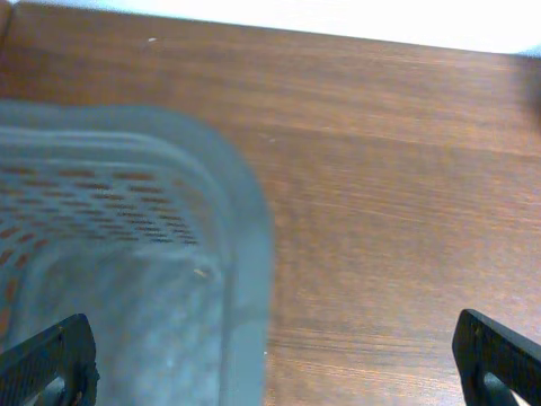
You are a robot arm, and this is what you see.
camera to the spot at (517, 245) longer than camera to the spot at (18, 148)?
Yes

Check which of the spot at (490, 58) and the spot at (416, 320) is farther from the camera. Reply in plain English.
Checking the spot at (490, 58) against the spot at (416, 320), the farther from the camera turns out to be the spot at (490, 58).

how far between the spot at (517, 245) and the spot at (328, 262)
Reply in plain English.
Measured in 3D, the distance from the spot at (517, 245) to the spot at (328, 262) is 23.5 centimetres.

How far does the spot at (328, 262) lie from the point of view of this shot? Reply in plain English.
The spot at (328, 262) appears at a camera distance of 43.9 centimetres.

